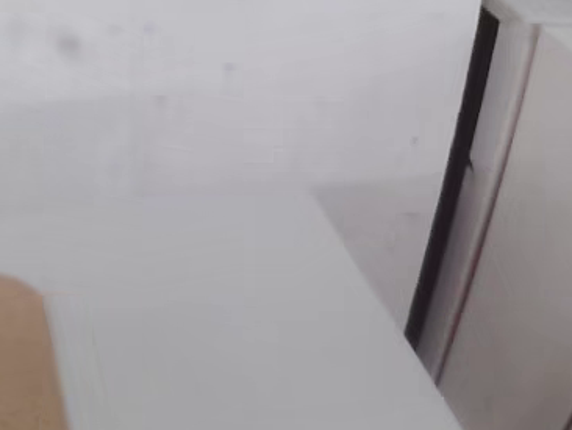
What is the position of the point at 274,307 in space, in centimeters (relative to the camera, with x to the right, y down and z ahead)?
(-0.6, 4.9, 46.0)

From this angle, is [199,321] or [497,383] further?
[497,383]

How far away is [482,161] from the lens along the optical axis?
97.4 cm

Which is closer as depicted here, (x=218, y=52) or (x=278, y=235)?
(x=278, y=235)

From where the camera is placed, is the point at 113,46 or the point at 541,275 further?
the point at 541,275

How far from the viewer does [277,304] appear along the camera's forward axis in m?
0.461

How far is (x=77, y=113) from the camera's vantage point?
78.1cm

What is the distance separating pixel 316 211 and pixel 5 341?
0.213 m

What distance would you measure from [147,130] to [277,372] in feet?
1.469

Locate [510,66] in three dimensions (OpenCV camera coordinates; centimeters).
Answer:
(24.1, -15.8, 88.5)

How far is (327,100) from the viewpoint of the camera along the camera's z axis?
34.31 inches

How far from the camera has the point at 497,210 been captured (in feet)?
3.151

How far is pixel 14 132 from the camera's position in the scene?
0.769 metres

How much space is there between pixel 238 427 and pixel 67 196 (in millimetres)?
494

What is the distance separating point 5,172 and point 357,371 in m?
0.489

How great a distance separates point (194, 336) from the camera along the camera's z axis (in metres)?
0.435

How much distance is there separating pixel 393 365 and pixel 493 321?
1.968 ft

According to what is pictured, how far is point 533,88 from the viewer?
33.95 inches

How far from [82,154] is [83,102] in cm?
5.6

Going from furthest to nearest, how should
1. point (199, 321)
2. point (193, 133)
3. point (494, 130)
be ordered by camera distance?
point (494, 130)
point (193, 133)
point (199, 321)

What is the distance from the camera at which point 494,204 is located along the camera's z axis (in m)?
0.968

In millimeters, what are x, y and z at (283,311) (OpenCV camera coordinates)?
(-1, 51, 458)

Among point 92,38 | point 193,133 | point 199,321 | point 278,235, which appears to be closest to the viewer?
point 199,321
